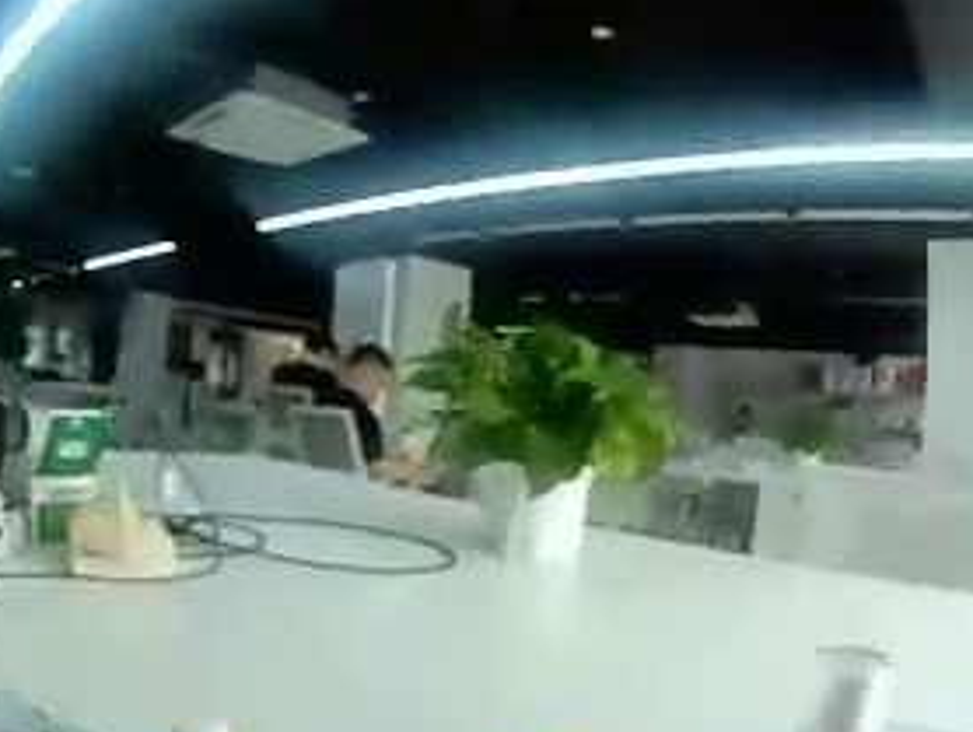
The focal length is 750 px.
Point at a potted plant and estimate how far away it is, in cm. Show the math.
Pixel: (544, 415)
Opposite edges: (450, 340), (593, 474)
Size in the image = √((593 - 450)² + (474 - 340)²) = 196 px
True size ≈ 25.3 cm
Distance from the camera = focal length · true size / size in the image = 750 · 25.3 / 196 = 96.8 cm
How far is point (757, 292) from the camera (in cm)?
503.5
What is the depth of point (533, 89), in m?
3.443
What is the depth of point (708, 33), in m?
2.718
